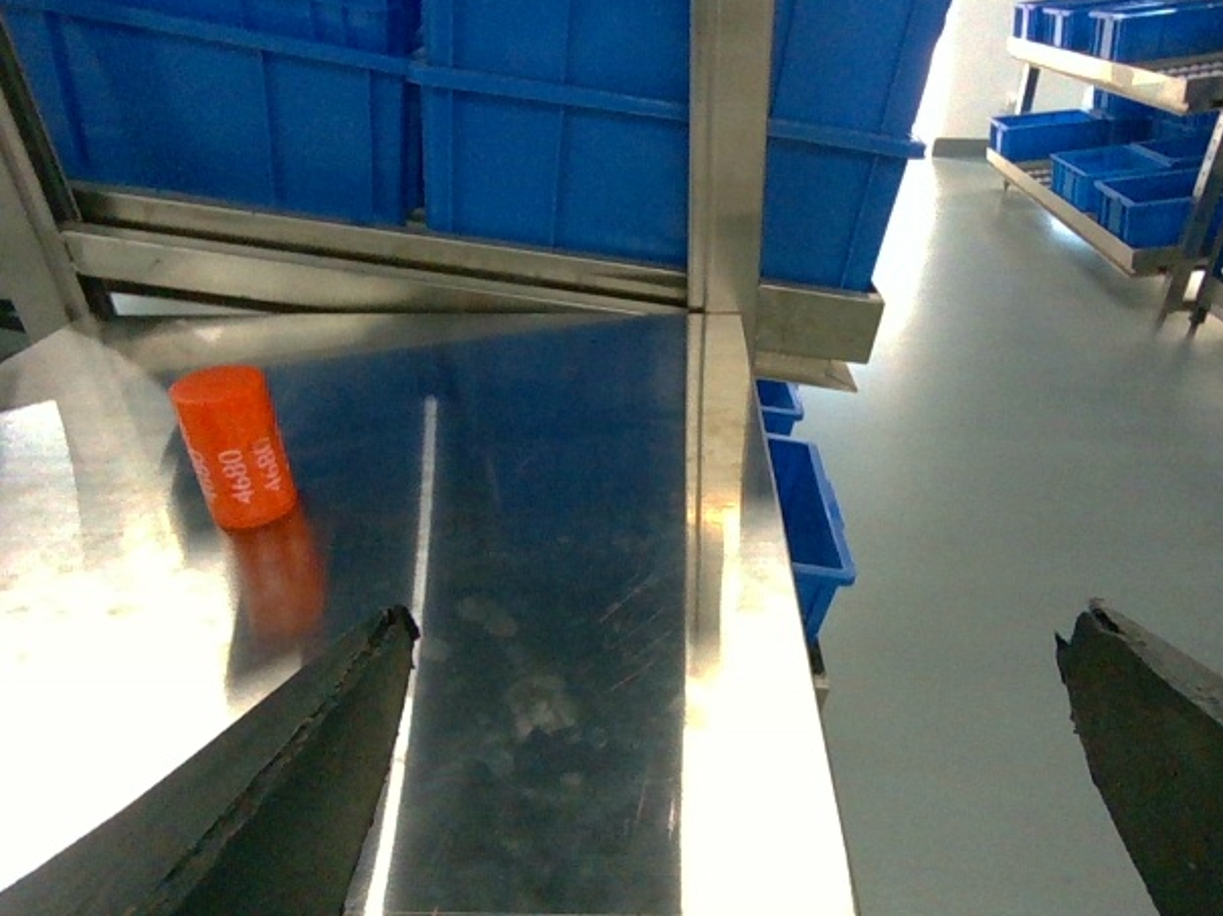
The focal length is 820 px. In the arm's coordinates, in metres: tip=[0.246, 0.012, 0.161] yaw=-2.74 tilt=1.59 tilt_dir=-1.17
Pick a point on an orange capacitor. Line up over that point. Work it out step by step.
Orange capacitor: pixel (223, 401)
Going straight down, the gripper lands: below the image
Error right in the image ≈ -0.240 m
Error up in the image ≈ 0.304 m
Image right, in the arm's axes = (cos(yaw), sin(yaw)) = (cos(-2.74), sin(-2.74)) = (-0.920, -0.391)
Image up, in the arm's axes = (-sin(yaw), cos(yaw)) = (0.391, -0.920)
Move = error right · image right + error up · image up = -0.240 · (-0.920, -0.391) + 0.304 · (0.391, -0.920) = (0.340, -0.186) m
Target = tip + move = (0.246, 0.012) + (0.340, -0.186) = (0.586, -0.174) m
Distance to move = √(0.340² + (-0.186)²) = 0.388 m
Lined up before the move (within 0.02 m)? 0.388 ≥ 0.02, so no
